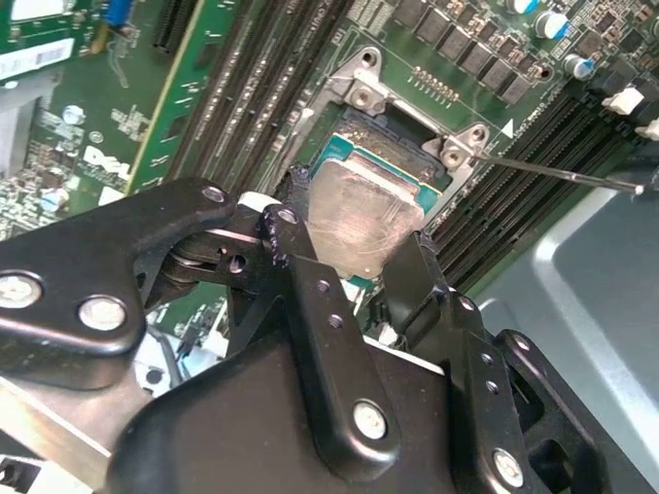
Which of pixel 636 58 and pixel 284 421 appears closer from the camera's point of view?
pixel 284 421

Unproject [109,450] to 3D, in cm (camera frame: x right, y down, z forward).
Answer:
(-2.9, 2.7, 5.3)

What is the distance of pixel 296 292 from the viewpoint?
0.267 ft

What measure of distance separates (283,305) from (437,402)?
0.037 metres

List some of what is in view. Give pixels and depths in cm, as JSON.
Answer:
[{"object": "cpu", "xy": [363, 211], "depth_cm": 14.3}, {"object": "thin locking lever", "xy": [561, 172], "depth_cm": 12.9}]

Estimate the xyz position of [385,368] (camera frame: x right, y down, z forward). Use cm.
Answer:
(1.2, 2.5, 8.3)

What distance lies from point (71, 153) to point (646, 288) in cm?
24.1

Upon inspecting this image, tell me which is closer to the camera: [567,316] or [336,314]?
[336,314]

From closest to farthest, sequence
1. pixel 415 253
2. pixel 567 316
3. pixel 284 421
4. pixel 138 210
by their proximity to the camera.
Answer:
1. pixel 284 421
2. pixel 138 210
3. pixel 415 253
4. pixel 567 316

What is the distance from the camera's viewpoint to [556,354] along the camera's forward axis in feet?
0.545

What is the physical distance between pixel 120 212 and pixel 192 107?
0.092 metres

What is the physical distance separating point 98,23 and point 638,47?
0.195 meters

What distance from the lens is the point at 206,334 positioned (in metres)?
0.244

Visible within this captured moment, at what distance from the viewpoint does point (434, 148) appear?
17.3 centimetres

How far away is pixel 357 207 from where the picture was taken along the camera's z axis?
142 mm

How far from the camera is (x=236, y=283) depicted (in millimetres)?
106

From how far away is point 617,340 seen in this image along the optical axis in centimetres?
15.1

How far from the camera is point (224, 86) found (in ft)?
0.522
